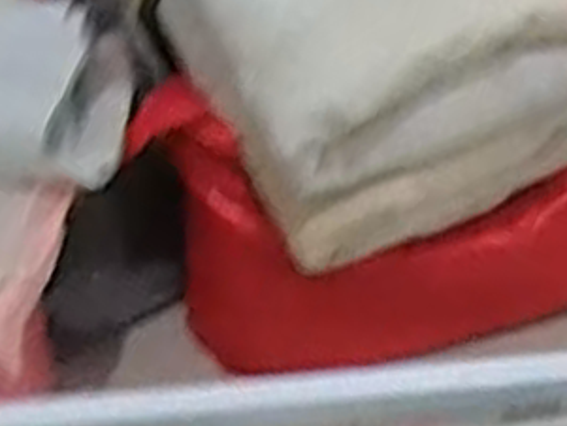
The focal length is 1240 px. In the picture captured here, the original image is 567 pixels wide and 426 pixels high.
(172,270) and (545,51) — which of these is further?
(172,270)

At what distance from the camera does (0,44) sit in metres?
1.404

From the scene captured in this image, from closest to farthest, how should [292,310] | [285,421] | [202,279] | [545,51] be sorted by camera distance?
[285,421] → [545,51] → [292,310] → [202,279]

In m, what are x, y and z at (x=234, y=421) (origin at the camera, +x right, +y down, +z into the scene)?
(-0.033, 0.142, 0.860)

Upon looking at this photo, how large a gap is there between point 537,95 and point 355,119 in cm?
19.9

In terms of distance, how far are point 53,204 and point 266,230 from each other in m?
0.251

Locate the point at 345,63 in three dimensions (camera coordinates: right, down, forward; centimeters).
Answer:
(6.1, -14.7, 121.2)

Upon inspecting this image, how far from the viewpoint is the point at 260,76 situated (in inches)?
49.07

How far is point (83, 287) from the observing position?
5.208 ft

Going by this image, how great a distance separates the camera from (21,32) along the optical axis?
1408 mm

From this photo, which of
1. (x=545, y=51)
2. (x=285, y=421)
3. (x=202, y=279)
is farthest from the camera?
(x=202, y=279)

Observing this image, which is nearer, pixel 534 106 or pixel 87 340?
pixel 534 106

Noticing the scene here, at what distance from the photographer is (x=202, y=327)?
157.9 cm

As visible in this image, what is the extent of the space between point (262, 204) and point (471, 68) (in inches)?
11.03

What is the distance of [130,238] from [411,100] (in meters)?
0.522

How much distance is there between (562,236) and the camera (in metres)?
1.459

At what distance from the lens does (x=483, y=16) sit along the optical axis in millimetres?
1188

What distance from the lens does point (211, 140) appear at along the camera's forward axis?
4.449 ft

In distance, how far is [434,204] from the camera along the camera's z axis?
1.321 metres

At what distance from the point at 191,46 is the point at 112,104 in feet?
0.560

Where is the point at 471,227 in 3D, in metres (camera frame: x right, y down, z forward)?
(0.214, 0.016, 1.398)

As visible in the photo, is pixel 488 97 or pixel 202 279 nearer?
pixel 488 97

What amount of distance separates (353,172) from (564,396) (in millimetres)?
459
